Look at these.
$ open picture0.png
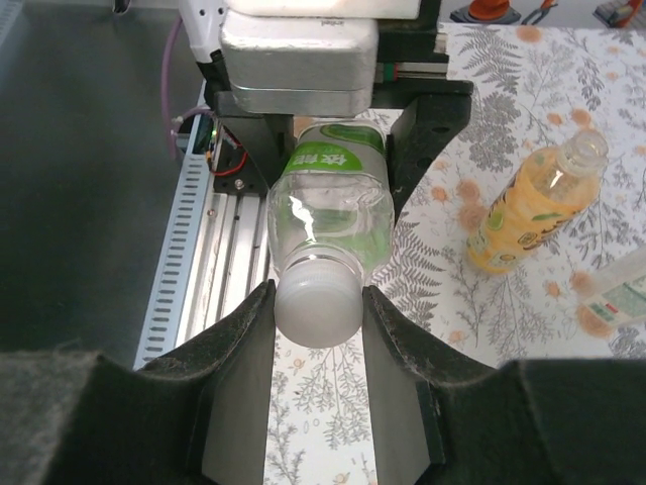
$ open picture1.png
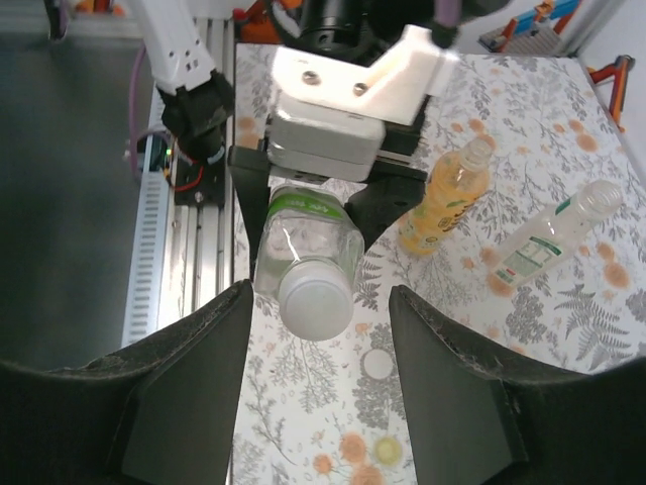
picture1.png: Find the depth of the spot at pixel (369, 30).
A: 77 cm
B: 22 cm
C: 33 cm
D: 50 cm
B

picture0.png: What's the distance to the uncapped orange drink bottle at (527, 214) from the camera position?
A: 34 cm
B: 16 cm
A

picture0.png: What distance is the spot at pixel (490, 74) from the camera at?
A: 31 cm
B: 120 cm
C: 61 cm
C

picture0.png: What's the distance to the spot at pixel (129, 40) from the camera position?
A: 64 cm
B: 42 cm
A

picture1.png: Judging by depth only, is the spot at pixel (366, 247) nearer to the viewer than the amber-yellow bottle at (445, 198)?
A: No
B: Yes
B

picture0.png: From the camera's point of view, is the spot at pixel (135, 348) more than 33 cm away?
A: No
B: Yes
B

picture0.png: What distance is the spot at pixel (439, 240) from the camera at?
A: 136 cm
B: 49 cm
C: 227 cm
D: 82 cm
B

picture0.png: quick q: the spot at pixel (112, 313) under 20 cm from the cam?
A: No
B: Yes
A

